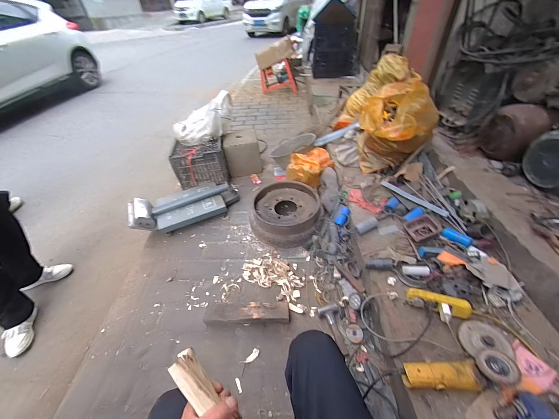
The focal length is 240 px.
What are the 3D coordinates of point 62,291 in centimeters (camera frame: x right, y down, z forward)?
(-135.1, 50.9, 149.1)

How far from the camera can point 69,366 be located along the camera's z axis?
1.186 m

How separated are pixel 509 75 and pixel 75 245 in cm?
291.4

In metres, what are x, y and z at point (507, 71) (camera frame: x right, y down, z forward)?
(1.162, -0.702, 1.224)

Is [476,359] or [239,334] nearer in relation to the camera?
[476,359]

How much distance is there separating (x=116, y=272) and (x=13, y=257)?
49.9 centimetres

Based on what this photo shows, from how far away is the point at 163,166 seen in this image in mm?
2454

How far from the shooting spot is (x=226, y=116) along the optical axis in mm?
1827

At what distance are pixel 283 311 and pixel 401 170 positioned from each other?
96.6 cm

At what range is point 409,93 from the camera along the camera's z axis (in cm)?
118.1

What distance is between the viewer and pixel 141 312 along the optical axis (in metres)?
1.146

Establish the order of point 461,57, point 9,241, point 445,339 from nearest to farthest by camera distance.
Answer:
1. point 445,339
2. point 9,241
3. point 461,57

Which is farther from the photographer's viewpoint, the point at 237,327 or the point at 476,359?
the point at 237,327

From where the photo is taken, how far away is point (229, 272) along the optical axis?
4.143ft

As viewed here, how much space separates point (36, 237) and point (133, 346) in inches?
61.90

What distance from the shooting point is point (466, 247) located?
3.390ft

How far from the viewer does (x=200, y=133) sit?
5.770 feet

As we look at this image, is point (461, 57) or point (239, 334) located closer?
point (239, 334)

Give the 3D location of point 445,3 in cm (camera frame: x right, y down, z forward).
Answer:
(94.9, -117.7, 137.3)

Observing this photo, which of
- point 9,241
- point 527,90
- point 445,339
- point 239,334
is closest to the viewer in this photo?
point 445,339

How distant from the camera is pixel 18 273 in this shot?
135.2 centimetres

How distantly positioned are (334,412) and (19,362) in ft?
5.359

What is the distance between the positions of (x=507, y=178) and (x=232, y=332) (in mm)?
1502
